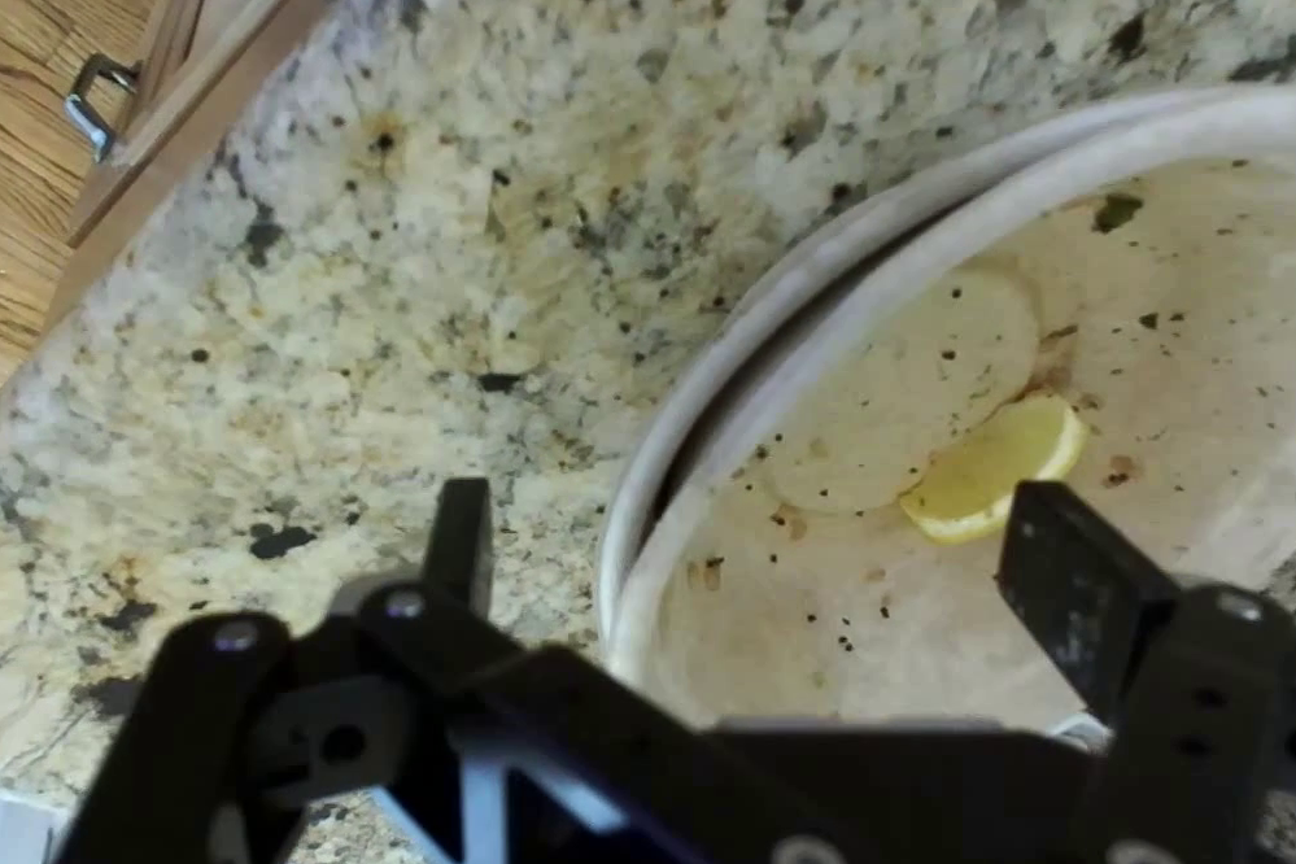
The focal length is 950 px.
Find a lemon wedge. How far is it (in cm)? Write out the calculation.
Position in the image: (1026, 444)
Endpoints: (921, 530), (1071, 405)
Apparent size = sqrt((1071 - 921)^2 + (530 - 405)^2) = 195 px
Physical size: about 5.6 cm
Depth = focal length * physical size / apparent size = 950 * 5.6 / 195 = 27.3 cm
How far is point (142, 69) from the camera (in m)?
0.524
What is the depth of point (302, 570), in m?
0.271
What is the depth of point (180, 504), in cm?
24.7
